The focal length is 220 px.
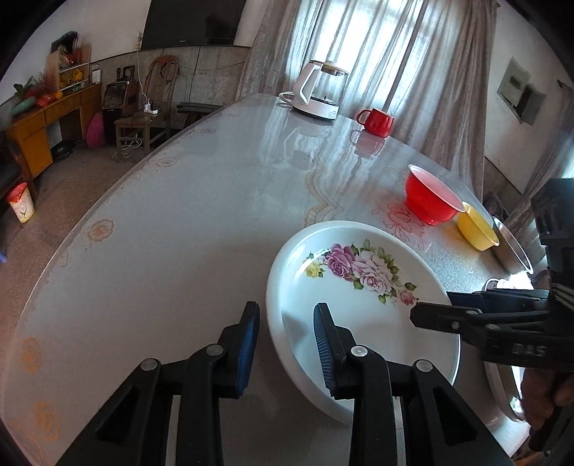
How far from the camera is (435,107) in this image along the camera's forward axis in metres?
1.190

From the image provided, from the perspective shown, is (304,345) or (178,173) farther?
(178,173)

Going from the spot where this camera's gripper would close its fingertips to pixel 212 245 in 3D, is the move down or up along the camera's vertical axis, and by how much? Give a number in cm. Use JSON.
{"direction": "up", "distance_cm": 3.9}

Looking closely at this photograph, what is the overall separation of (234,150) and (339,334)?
0.862ft

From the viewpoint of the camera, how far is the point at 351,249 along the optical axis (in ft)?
0.556

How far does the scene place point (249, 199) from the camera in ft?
0.667

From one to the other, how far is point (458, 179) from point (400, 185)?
66.6cm

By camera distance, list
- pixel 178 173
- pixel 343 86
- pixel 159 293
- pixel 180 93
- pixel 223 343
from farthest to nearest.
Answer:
pixel 180 93
pixel 343 86
pixel 178 173
pixel 159 293
pixel 223 343

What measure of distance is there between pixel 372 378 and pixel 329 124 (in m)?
0.599

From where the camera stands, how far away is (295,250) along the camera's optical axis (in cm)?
13.4

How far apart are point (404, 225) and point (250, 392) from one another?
257 mm

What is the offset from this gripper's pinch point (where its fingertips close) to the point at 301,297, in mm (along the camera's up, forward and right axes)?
(5, 9, 11)

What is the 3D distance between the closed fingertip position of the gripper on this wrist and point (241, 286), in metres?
0.032

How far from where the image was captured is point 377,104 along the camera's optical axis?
4.570ft

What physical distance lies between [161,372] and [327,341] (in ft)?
0.224

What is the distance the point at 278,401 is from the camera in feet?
0.321

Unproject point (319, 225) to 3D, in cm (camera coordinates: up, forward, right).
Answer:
(1.8, 15.5, 2.4)

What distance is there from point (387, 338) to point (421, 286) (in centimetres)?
5.7

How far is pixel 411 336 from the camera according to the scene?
0.460ft

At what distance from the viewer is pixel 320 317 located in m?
0.104

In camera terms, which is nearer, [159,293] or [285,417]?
[285,417]

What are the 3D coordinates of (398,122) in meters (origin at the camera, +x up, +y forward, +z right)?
(1.074, 1.438, 0.946)

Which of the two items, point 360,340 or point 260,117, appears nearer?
point 360,340

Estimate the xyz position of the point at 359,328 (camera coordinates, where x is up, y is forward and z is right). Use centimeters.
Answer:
(-5.3, 14.0, 5.1)

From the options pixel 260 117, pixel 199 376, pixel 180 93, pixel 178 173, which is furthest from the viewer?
pixel 180 93

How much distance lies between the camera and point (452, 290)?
19.8cm

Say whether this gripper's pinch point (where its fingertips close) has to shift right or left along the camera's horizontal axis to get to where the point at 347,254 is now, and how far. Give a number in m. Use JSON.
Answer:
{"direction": "right", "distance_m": 0.049}
